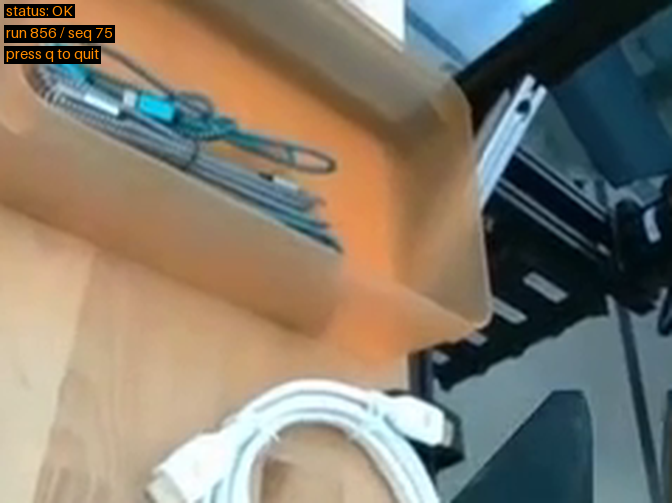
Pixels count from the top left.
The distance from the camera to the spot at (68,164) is 377 mm.
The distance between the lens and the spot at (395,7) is 732 mm.
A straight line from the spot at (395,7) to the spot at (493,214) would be 190 mm long.
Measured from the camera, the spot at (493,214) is 674 mm away.
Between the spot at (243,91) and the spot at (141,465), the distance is 238 mm.
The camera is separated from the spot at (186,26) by 533 mm.
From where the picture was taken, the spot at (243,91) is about 542 mm away.
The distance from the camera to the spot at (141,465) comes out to 385 mm.
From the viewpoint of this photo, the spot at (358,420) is 454 mm away.
